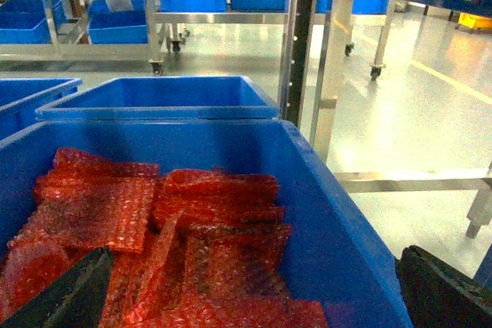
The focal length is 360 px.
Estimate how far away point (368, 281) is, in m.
0.192
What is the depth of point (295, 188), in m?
0.372
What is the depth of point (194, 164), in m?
0.503
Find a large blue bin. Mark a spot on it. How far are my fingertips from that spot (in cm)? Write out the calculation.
Where the fingertips would meet: at (251, 255), depth: about 10.1 cm
Large blue bin: at (147, 98), depth: about 93.5 cm
Ahead = object depth - fingertip depth = 93.5 - 10.1 = 83.4 cm
Right of the fingertips: about -19.9 cm
Down from the fingertips: about -22.5 cm
Distance = sqrt(ahead^2 + right^2 + down^2) = sqrt(83.4^2 + (-19.9)^2 + (-22.5)^2) = 88.6 cm
